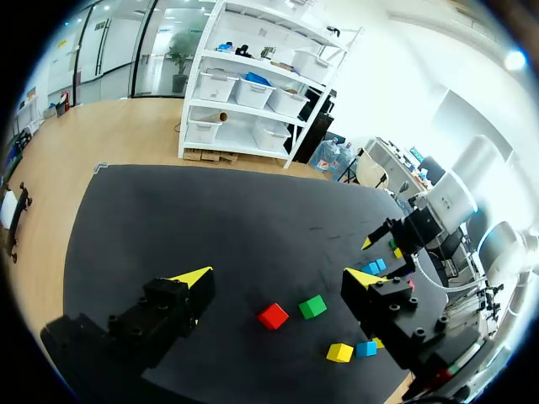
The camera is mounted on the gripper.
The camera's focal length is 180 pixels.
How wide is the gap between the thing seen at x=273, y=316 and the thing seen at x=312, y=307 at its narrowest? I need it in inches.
Roughly 1.5 inches.
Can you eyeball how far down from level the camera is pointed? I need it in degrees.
Roughly 42 degrees.
